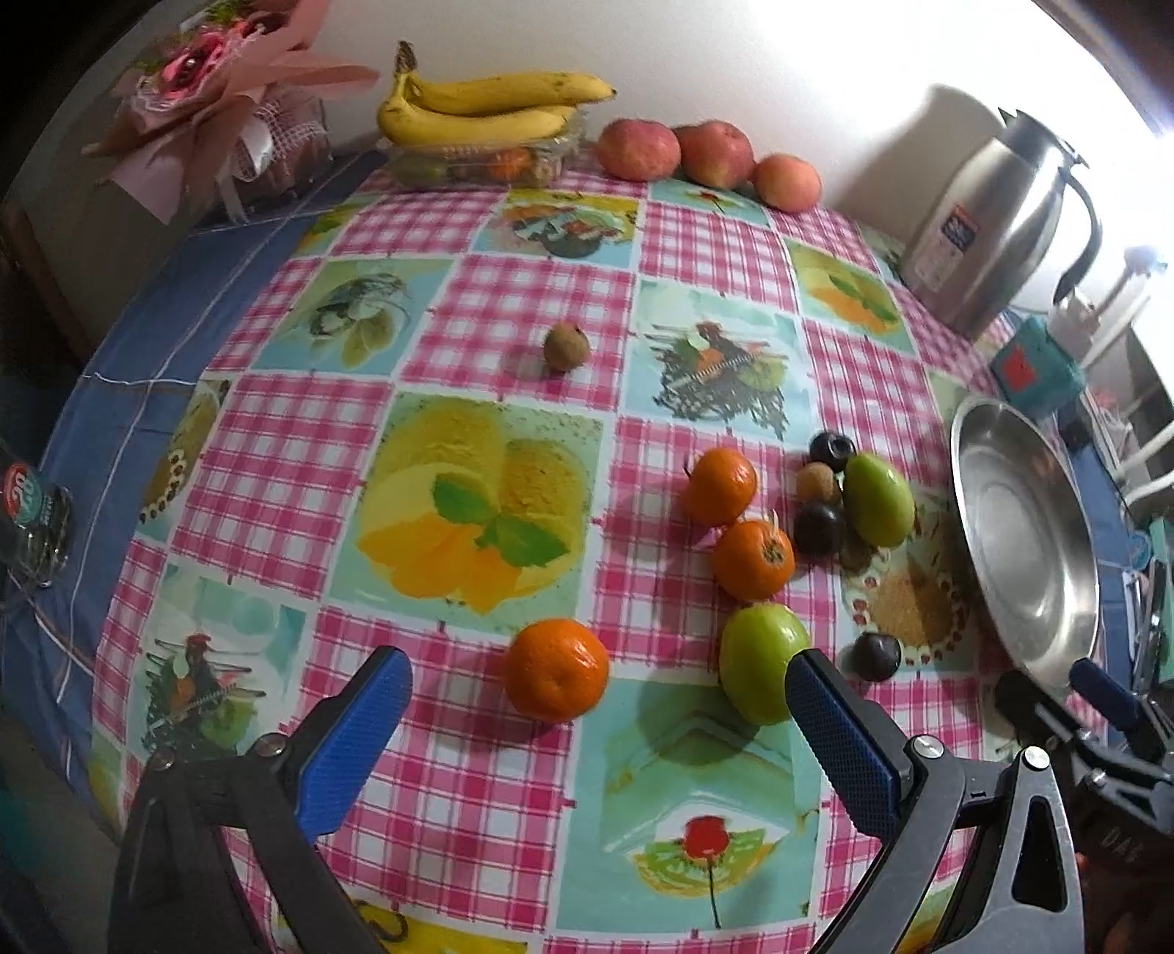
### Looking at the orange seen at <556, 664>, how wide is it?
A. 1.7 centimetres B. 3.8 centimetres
B.

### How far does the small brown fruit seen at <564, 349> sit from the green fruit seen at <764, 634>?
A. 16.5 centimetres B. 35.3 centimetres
A.

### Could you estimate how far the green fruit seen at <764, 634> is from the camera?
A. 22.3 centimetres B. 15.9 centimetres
B.

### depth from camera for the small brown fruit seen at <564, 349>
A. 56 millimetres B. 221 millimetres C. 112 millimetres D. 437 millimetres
B.

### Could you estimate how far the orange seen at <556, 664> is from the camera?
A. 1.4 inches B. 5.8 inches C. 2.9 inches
B.

